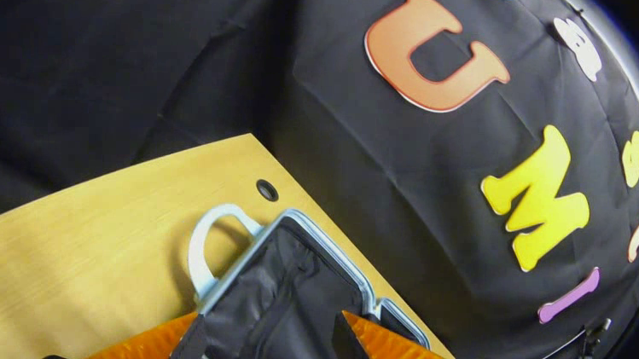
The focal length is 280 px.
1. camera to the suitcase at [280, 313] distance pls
9.7 in, roughly.
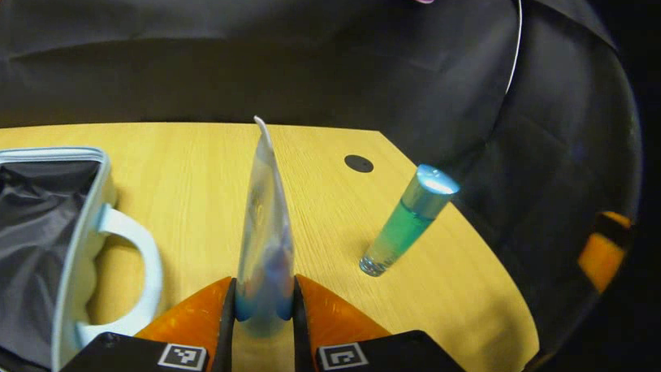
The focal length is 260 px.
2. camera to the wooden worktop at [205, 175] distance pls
12.0 in, roughly.
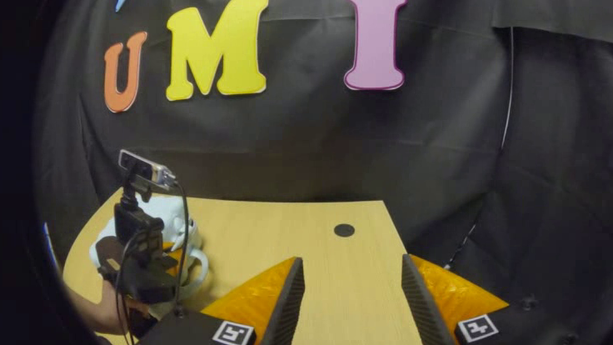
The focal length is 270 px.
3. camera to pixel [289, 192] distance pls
33.4 in, roughly.
